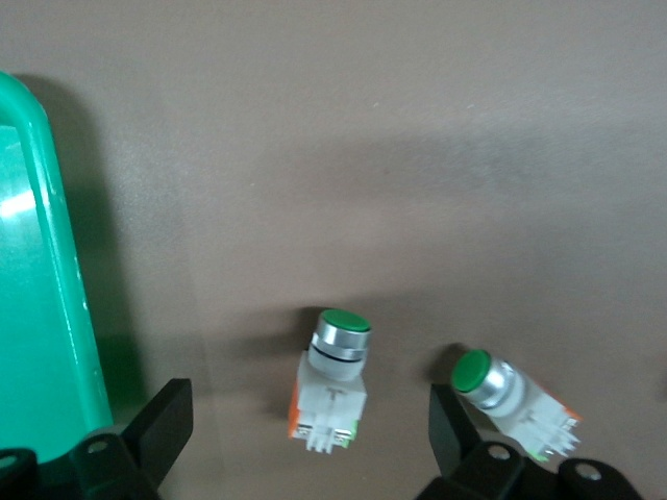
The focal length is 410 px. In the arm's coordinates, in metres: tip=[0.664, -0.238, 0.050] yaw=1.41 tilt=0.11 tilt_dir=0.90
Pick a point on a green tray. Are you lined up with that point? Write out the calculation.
Green tray: pixel (54, 401)
Going straight down, the gripper lands at: (309, 379)
Offset right in the picture ≈ -0.132 m
Offset up in the picture ≈ -0.017 m
Picture right, in the arm's axes = (cos(yaw), sin(yaw)) = (cos(1.41), sin(1.41)) = (0.160, 0.987)
Picture up, in the arm's axes = (-sin(yaw), cos(yaw)) = (-0.987, 0.160)
Move = offset right × picture right + offset up × picture up = -0.132 × (0.160, 0.987) + (-0.017) × (-0.987, 0.160) = (-0.004, -0.133) m
Target = tip + move = (0.664, -0.238) + (-0.004, -0.133) = (0.660, -0.371) m
Length of the move = √((-0.004)² + (-0.133)²) = 0.133 m
Lined up (within 0.02 m)? 0.133 ≥ 0.02, so no
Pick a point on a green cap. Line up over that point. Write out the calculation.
Green cap: pixel (471, 370)
Going straight down, the gripper lands at: (309, 379)
Offset right in the picture ≈ 0.084 m
Offset up in the picture ≈ -0.007 m, ignoring height (the point only appears above the landing spot because of the viewpoint)
Picture right, in the arm's axes = (cos(yaw), sin(yaw)) = (cos(1.41), sin(1.41)) = (0.160, 0.987)
Picture up, in the arm's axes = (-sin(yaw), cos(yaw)) = (-0.987, 0.160)
Move = offset right × picture right + offset up × picture up = 0.084 × (0.160, 0.987) + (-0.007) × (-0.987, 0.160) = (0.020, 0.082) m
Target = tip + move = (0.664, -0.238) + (0.020, 0.082) = (0.684, -0.156) m
Length of the move = √(0.020² + 0.082²) = 0.084 m
Lined up already (within 0.02 m)? 0.084 ≥ 0.02, so no
